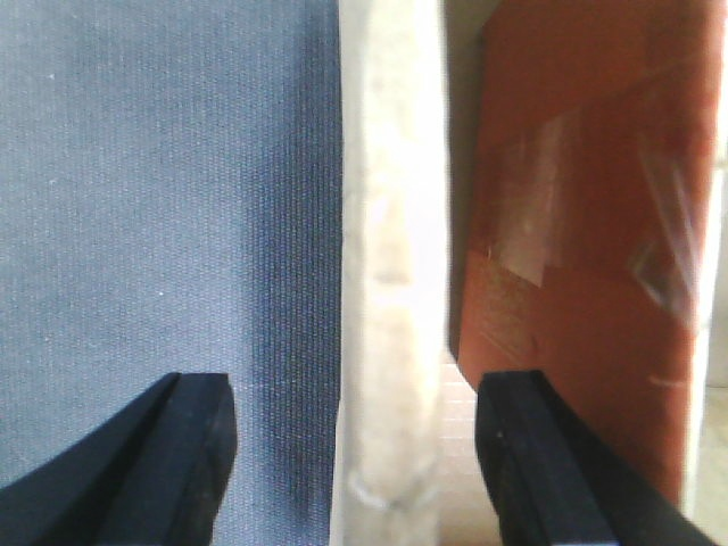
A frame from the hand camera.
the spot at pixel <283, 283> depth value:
0.250 meters
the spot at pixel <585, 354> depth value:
0.116 meters
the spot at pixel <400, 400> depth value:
0.074 meters
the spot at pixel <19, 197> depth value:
0.240 meters
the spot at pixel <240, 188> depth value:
0.246 meters
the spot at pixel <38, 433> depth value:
0.245 meters
